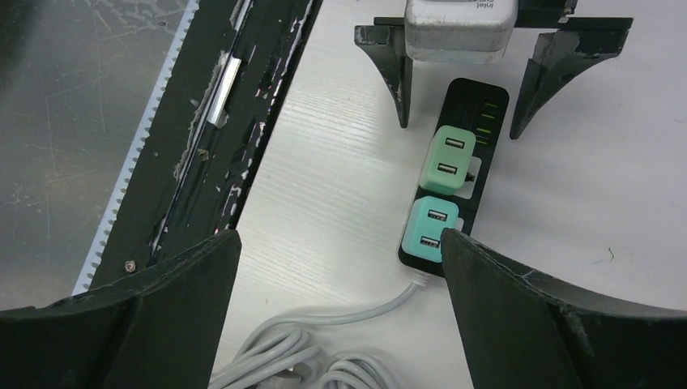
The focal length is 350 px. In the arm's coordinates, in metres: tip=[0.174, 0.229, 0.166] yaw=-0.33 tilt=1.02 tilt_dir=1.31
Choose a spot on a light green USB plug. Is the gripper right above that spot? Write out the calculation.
Light green USB plug: at (451, 147)
Going straight down, the gripper lands at: (360, 239)
Offset right in the picture: about 0.064 m
Offset up in the picture: about 0.059 m
Picture right, in the arm's axes = (cos(yaw), sin(yaw)) = (cos(-0.33), sin(-0.33)) = (0.946, -0.324)
Picture up, in the arm's axes = (-sin(yaw), cos(yaw)) = (0.324, 0.946)
Move = offset right * picture right + offset up * picture up = 0.064 * (0.946, -0.324) + 0.059 * (0.324, 0.946) = (0.080, 0.035) m
Goal = tip + move = (0.174, 0.229) + (0.080, 0.035) = (0.254, 0.264) m
Length of the move = sqrt(0.080^2 + 0.035^2) = 0.087 m
Lined up (within 0.02 m)? 0.087 >= 0.02, so no
